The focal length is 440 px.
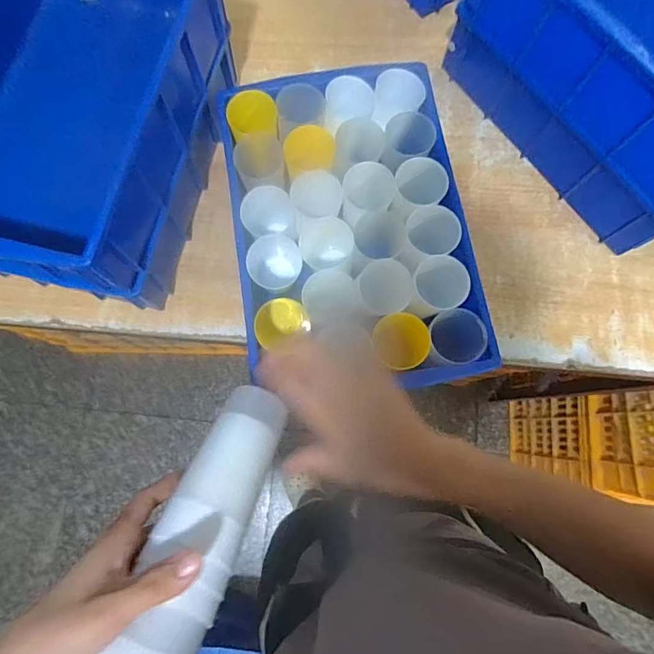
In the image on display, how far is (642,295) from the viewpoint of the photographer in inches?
24.95

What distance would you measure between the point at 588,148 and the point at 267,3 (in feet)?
1.87

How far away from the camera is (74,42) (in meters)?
0.61

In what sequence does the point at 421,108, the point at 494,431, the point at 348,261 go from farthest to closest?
the point at 494,431
the point at 421,108
the point at 348,261

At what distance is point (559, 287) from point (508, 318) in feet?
0.28

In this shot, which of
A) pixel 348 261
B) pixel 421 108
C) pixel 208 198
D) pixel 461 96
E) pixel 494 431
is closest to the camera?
pixel 348 261

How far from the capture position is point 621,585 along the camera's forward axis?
1.093ft

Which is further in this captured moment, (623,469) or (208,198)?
(623,469)

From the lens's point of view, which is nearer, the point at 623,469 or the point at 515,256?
the point at 515,256

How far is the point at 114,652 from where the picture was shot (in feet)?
0.77

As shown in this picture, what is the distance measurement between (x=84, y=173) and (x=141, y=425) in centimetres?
82.0

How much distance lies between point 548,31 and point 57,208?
2.329 feet

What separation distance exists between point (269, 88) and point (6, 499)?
1397 millimetres

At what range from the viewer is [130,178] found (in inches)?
17.07

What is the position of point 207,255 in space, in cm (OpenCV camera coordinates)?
(-17.3, -10.2, 61.6)

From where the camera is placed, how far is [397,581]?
317 mm

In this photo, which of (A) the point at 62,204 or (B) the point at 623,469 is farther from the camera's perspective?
(B) the point at 623,469

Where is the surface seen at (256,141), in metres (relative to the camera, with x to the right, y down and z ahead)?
(-0.097, -0.248, 0.579)

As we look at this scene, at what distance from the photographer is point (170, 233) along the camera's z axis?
565 mm

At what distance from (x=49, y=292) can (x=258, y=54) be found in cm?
50.1

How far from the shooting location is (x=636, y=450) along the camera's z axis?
0.85 m

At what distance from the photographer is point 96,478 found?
1223mm

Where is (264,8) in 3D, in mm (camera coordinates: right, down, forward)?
(-109, -543, 743)
